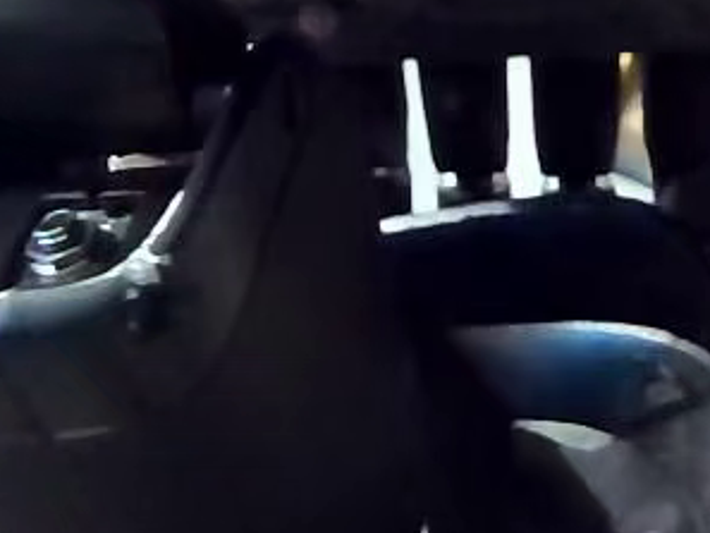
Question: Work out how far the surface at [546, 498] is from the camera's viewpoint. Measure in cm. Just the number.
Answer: 9.4

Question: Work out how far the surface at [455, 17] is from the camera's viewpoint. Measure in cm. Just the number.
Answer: 6.0

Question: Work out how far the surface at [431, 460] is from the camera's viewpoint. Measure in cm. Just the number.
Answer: 9.3

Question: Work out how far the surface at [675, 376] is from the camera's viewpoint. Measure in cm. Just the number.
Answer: 9.5

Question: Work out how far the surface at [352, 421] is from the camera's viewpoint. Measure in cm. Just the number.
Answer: 7.5

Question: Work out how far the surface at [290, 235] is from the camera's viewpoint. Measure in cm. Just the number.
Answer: 6.5

